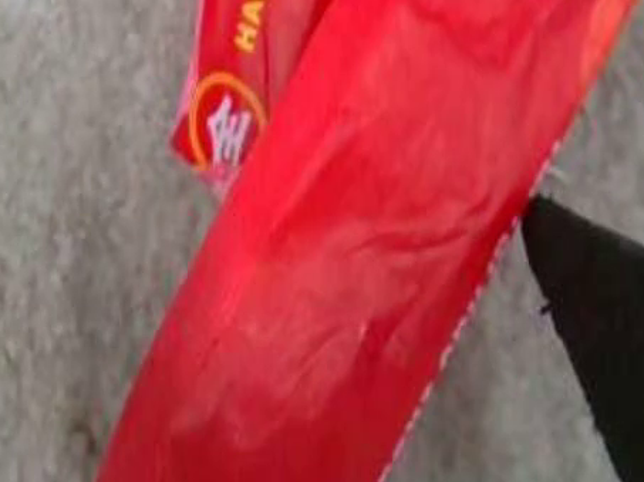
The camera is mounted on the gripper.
Give the pixel coordinates of a long red wrapper. If it isn't there, say "none".
Answer: (358, 256)
Tell me how far it is between the spot at pixel (225, 118) and the spot at pixel (240, 111). (in centimeters)
Answer: Roughly 0.3 centimeters
Estimate the distance from the camera to the spot at pixel (398, 316). (in centimeters)
Answer: Roughly 11.9 centimeters
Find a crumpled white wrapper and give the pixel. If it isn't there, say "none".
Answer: none
